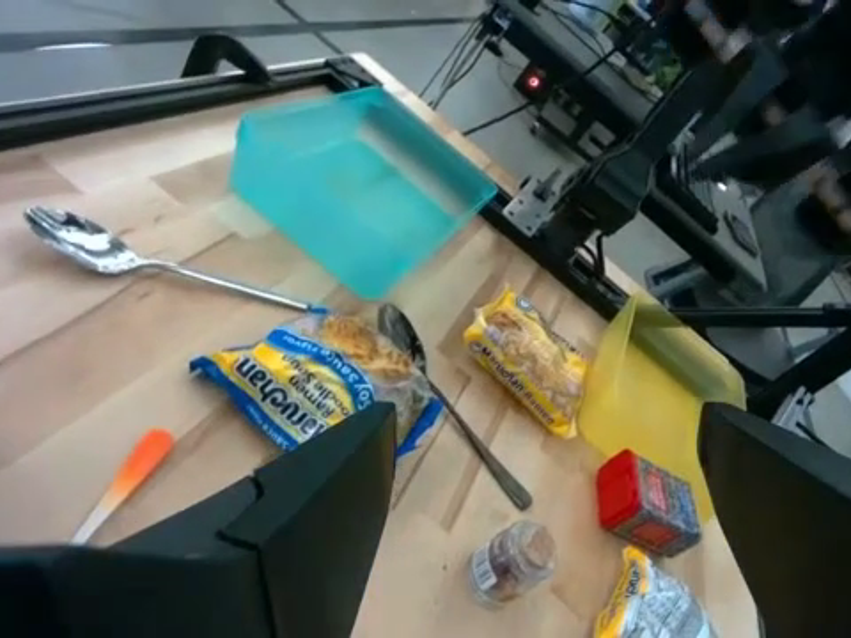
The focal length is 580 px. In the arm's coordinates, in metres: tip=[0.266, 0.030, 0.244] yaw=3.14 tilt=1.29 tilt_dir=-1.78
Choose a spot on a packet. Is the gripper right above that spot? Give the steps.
Packet: pixel (325, 365)
Where the gripper would land: below the image
Error right in the image ≈ -0.002 m
Error up in the image ≈ 0.206 m
Image right, in the arm's axes = (cos(yaw), sin(yaw)) = (cos(3.14), sin(3.14)) = (-1.000, 0.002)
Image up, in the arm's axes = (-sin(yaw), cos(yaw)) = (-0.002, -1.000)
Move = error right · image right + error up · image up = -0.002 · (-1.000, 0.002) + 0.206 · (-0.002, -1.000) = (0.002, -0.206) m
Target = tip + move = (0.266, 0.030) + (0.002, -0.206) = (0.268, -0.176) m
Length of the move = √(0.002² + (-0.206)²) = 0.206 m
Lined up (within 0.02 m)? 0.206 ≥ 0.02, so no
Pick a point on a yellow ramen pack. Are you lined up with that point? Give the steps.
Yellow ramen pack: pixel (515, 344)
Where the gripper would land: below the image
Error right in the image ≈ 0.156 m
Error up in the image ≈ 0.326 m
Image right, in the arm's axes = (cos(yaw), sin(yaw)) = (cos(3.14), sin(3.14)) = (-1.000, 0.002)
Image up, in the arm's axes = (-sin(yaw), cos(yaw)) = (-0.002, -1.000)
Move = error right · image right + error up · image up = 0.156 · (-1.000, 0.002) + 0.326 · (-0.002, -1.000) = (-0.157, -0.326) m
Target = tip + move = (0.266, 0.030) + (-0.157, -0.326) = (0.109, -0.296) m
Length of the move = √((-0.157)² + (-0.326)²) = 0.362 m
Lined up (within 0.02 m)? 0.362 ≥ 0.02, so no
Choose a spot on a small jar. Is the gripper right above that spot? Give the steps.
Small jar: pixel (515, 559)
Where the gripper would land: below the image
Error right in the image ≈ 0.146 m
Error up in the image ≈ 0.109 m
Image right, in the arm's axes = (cos(yaw), sin(yaw)) = (cos(3.14), sin(3.14)) = (-1.000, 0.002)
Image up, in the arm's axes = (-sin(yaw), cos(yaw)) = (-0.002, -1.000)
Move = error right · image right + error up · image up = 0.146 · (-1.000, 0.002) + 0.109 · (-0.002, -1.000) = (-0.146, -0.109) m
Target = tip + move = (0.266, 0.030) + (-0.146, -0.109) = (0.120, -0.079) m
Length of the move = √((-0.146)² + (-0.109)²) = 0.182 m
Lined up (within 0.02 m)? 0.182 ≥ 0.02, so no
